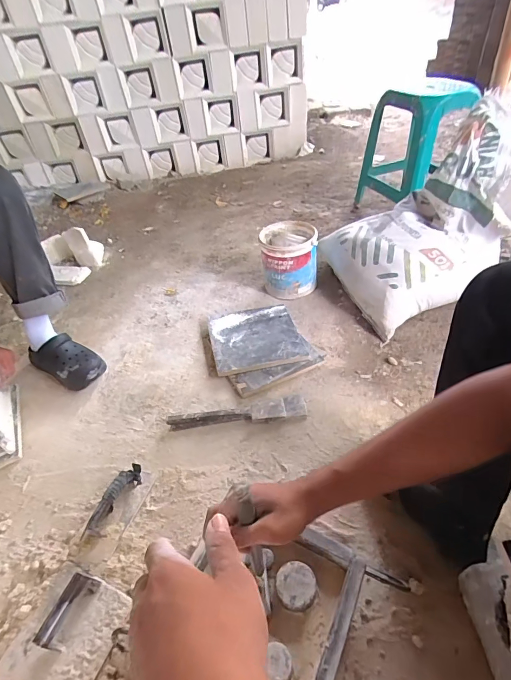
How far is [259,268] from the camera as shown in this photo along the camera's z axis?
133.0 cm

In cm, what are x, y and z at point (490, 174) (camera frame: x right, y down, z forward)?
(62.8, -44.3, 99.9)

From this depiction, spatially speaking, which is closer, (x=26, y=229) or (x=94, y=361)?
(x=26, y=229)

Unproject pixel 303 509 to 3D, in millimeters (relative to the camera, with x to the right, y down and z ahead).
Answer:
(52, 181, 400)

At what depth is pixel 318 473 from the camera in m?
0.42

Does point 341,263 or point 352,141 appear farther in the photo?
point 352,141

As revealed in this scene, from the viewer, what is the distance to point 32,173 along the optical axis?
6.460ft

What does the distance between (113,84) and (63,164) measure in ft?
1.64

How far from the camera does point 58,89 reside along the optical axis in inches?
67.89

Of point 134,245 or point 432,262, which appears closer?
point 432,262

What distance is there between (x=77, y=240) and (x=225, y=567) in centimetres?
139.3

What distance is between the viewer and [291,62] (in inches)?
69.49

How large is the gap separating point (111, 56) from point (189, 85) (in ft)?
1.14

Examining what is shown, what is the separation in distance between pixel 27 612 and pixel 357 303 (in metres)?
1.01

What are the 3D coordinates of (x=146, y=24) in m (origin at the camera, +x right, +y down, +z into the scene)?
(-0.452, -1.312, 1.551)

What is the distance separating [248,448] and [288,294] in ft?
1.77

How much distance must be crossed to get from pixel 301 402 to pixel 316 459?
0.14 metres

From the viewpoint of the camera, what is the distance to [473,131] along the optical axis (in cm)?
94.9

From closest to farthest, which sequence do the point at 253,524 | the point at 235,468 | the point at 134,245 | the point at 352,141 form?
1. the point at 253,524
2. the point at 235,468
3. the point at 134,245
4. the point at 352,141

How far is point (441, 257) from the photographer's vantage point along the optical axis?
3.312 ft

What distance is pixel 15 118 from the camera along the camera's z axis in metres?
1.79

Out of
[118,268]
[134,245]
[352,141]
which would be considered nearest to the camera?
[118,268]

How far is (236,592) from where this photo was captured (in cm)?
20.8
